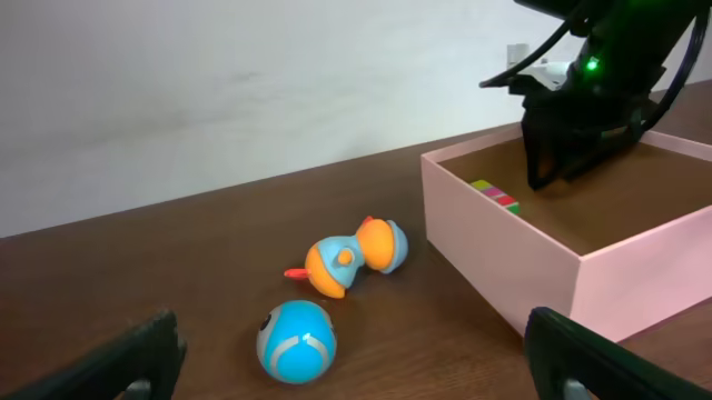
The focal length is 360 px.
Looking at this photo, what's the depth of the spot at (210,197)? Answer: 59.3 centimeters
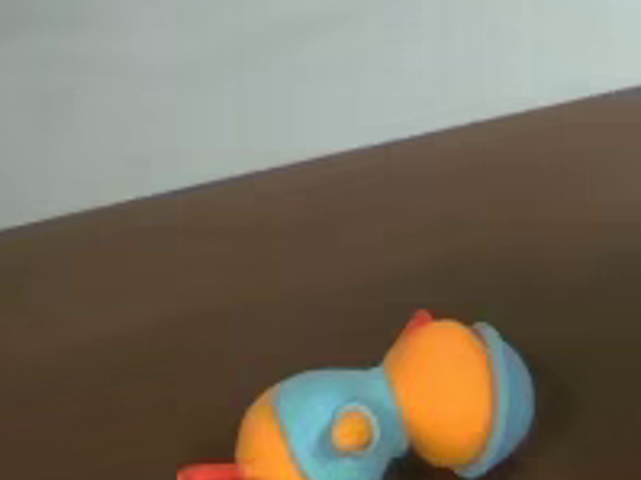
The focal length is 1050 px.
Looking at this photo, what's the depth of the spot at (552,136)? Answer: 60.1 centimeters
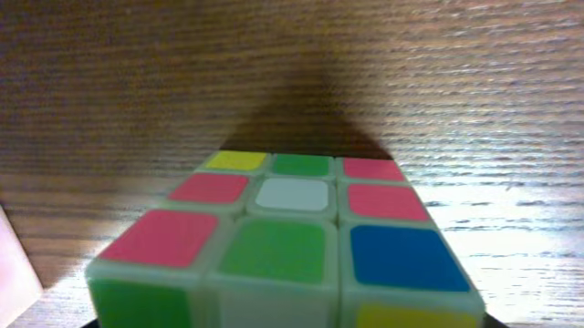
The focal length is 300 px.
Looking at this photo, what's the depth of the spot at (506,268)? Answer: 9.8 centimeters
